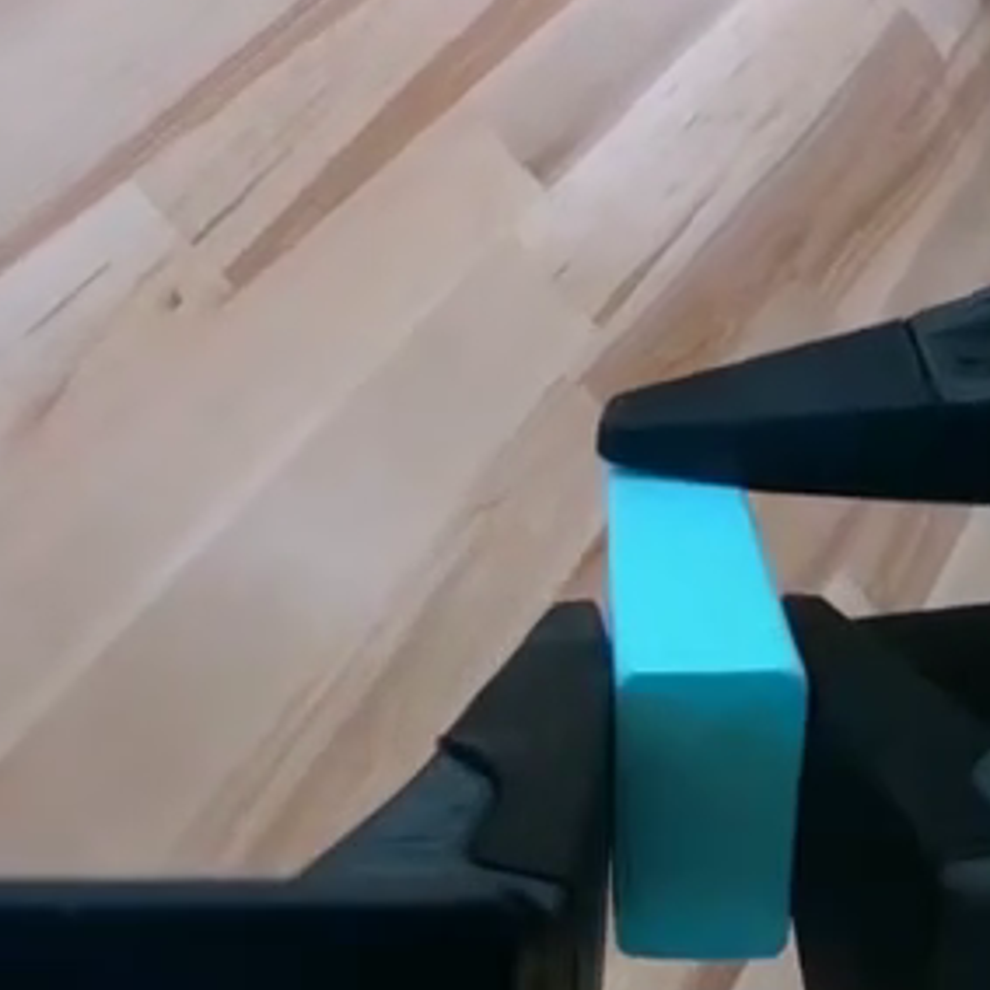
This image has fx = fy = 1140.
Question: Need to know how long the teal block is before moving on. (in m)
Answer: 0.045 m

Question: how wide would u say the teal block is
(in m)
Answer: 0.014 m

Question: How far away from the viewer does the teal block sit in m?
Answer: 0.086 m

